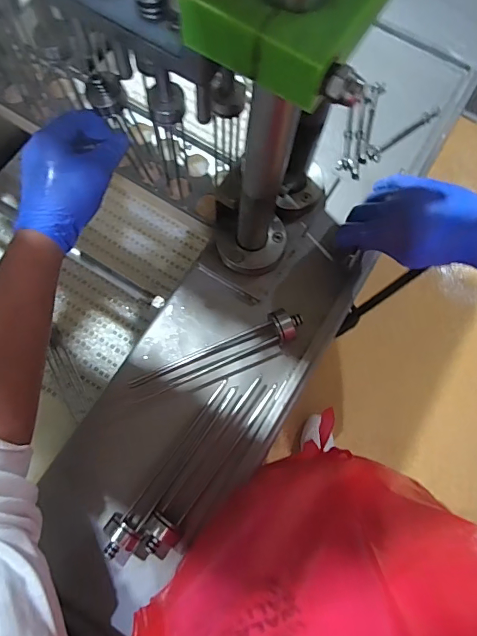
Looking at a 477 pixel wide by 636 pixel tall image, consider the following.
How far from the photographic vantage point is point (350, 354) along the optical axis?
4.814 feet

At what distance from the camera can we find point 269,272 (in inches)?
19.67

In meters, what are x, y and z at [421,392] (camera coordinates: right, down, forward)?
(0.609, 0.250, 1.445)

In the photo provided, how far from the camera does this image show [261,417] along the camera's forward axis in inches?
18.08

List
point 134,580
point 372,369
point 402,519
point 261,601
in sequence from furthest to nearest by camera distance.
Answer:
1. point 372,369
2. point 134,580
3. point 402,519
4. point 261,601

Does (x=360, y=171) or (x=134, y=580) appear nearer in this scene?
(x=134, y=580)

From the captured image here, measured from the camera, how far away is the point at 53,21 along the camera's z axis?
1.328 ft

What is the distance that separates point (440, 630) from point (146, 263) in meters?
0.574

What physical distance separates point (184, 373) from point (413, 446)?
1.204 metres

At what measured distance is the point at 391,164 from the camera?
21.67 inches

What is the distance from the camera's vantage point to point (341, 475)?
1.360 ft

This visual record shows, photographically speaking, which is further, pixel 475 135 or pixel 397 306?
pixel 475 135

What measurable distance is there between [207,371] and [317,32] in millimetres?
337

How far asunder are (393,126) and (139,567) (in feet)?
1.964

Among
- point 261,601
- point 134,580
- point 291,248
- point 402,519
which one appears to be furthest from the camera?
point 291,248

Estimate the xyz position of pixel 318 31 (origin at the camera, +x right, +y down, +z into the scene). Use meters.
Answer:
(0.039, -0.139, 0.211)

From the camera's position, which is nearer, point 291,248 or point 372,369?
point 291,248

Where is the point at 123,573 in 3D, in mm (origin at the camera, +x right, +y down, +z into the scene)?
(-112, 248, 421)

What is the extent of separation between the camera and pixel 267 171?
35.5 cm

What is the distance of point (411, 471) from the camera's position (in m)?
1.418

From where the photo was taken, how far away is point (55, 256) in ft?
1.254

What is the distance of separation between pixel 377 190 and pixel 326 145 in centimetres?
11.1

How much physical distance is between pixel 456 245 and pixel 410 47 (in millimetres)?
370
